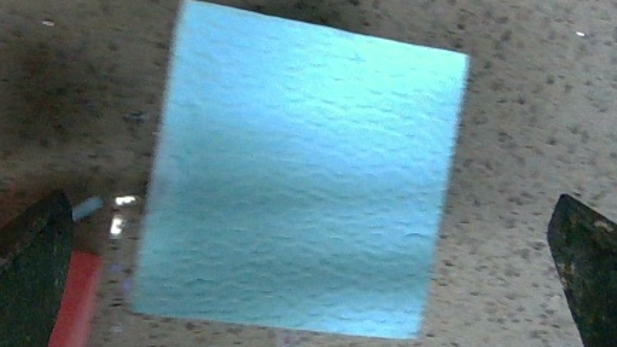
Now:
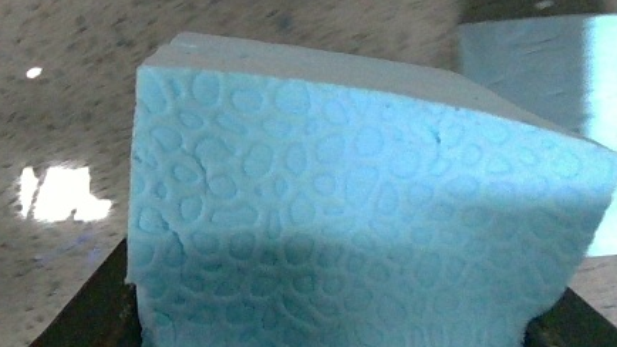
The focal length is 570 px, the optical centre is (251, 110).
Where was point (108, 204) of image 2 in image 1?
hidden
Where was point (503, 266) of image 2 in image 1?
moved
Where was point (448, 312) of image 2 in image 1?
moved
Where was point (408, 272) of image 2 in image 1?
moved
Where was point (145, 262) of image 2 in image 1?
moved
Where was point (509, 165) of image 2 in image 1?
moved
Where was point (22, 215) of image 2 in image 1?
hidden
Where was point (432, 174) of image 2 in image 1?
moved
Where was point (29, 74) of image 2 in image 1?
hidden
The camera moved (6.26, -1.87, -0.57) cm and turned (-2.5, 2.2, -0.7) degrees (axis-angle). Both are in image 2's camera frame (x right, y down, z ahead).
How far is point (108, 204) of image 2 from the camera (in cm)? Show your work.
In image 1: hidden, so can't triangulate
Depth ≈ 17.6 cm
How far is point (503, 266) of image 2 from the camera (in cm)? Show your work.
In image 1: it moved, so can't triangulate
Depth ≈ 7.0 cm
